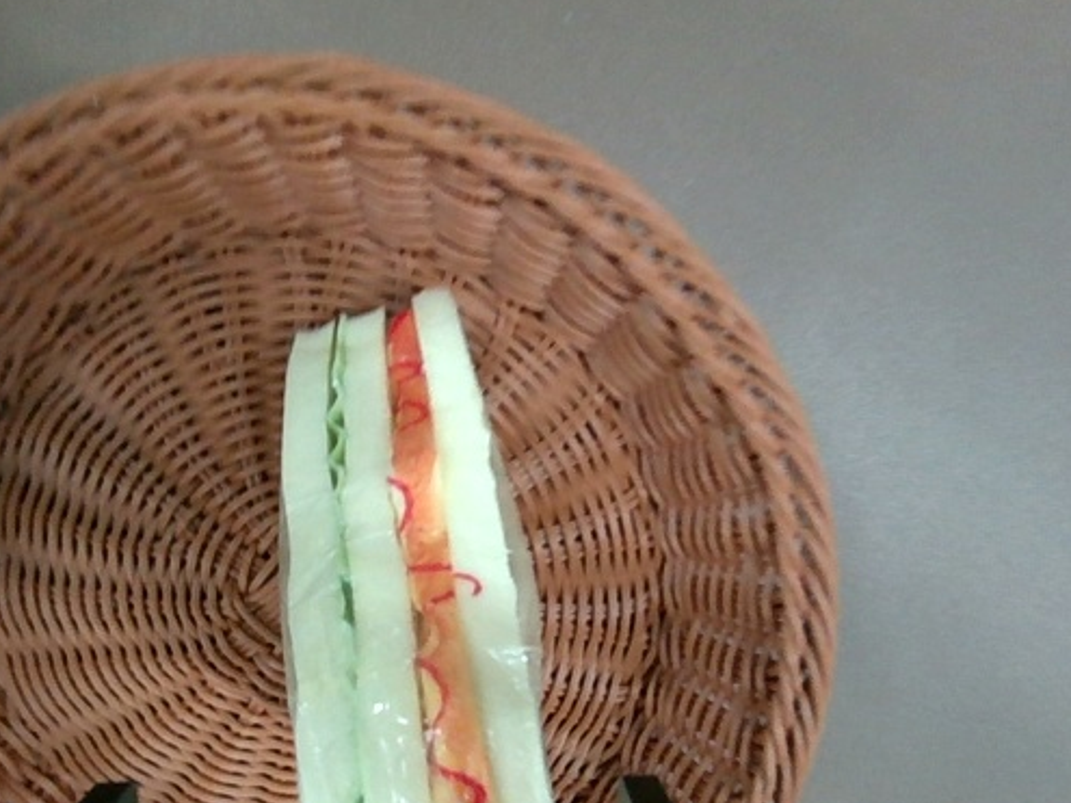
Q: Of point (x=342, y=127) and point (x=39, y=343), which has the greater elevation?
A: Point (x=342, y=127)
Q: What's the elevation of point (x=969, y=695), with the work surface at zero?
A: 0.0 cm
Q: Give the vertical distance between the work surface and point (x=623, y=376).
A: 2.3 cm
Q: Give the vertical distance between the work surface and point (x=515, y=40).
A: 0.0 cm
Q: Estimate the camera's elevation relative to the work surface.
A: 26.7 cm
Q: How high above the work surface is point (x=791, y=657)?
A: 6.2 cm
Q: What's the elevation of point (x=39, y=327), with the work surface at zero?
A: 1.7 cm
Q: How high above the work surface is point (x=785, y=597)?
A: 6.0 cm
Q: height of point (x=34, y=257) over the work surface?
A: 3.5 cm
